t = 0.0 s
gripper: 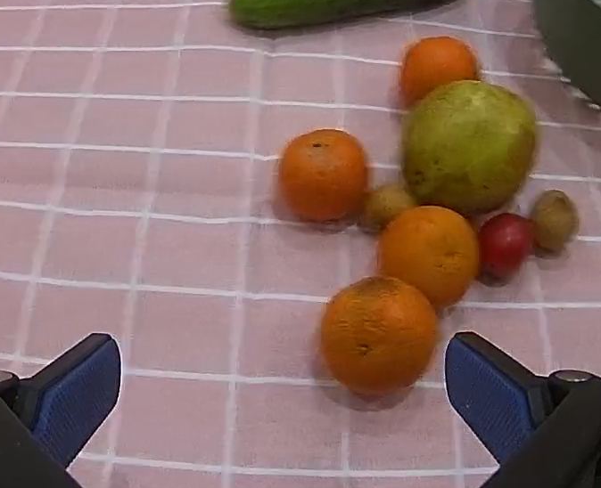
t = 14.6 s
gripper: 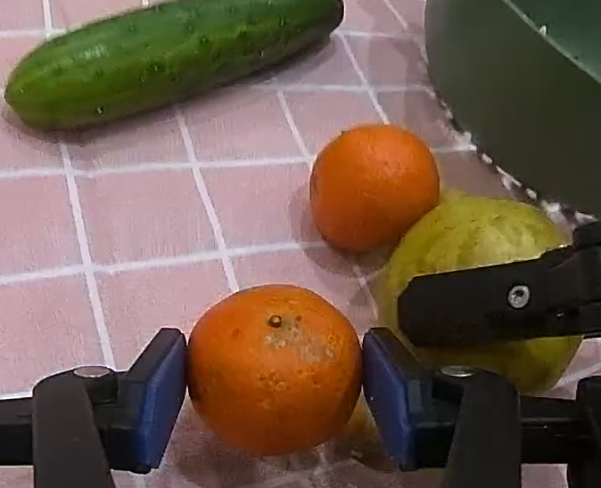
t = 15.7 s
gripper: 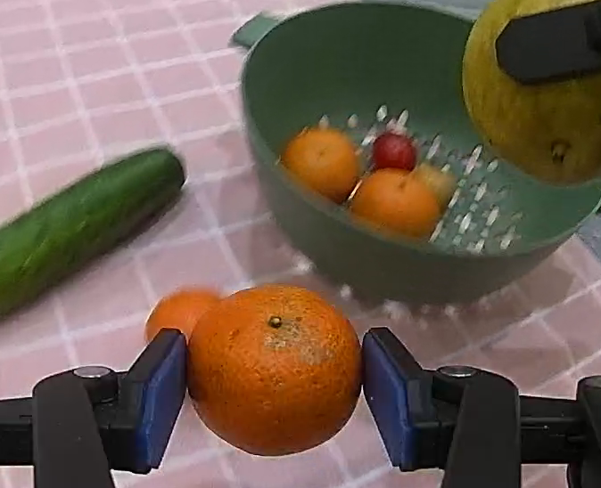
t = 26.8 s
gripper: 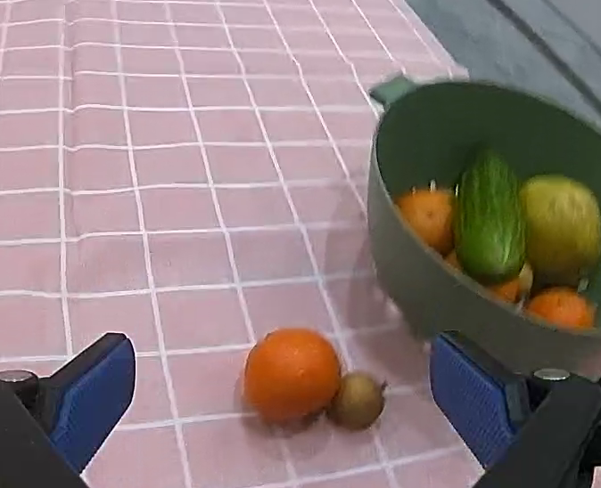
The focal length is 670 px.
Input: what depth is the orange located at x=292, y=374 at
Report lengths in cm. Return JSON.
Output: {"estimate_cm": 28.6}
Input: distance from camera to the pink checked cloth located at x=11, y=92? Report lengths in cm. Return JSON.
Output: {"estimate_cm": 42.5}
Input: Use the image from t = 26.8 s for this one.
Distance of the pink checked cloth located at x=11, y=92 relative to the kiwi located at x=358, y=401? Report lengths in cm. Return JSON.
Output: {"estimate_cm": 31.2}
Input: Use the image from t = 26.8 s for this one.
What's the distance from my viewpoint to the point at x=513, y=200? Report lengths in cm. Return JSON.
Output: {"estimate_cm": 34.3}
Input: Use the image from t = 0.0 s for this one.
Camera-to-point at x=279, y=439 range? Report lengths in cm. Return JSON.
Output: {"estimate_cm": 26.5}
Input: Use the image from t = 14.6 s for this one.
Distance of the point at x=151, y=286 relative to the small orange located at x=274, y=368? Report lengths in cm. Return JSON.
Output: {"estimate_cm": 8.4}
